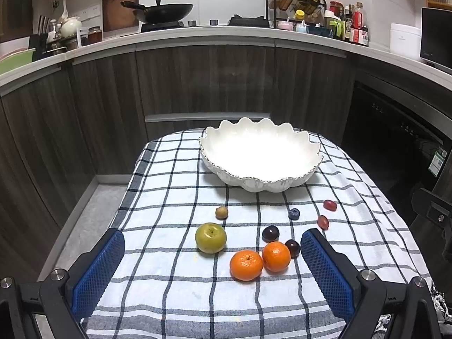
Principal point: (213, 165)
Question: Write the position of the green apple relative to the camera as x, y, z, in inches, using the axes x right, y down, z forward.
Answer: [-0.1, 3.8, 11.7]

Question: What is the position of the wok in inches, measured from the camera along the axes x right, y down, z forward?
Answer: [-8.8, -30.2, 32.6]

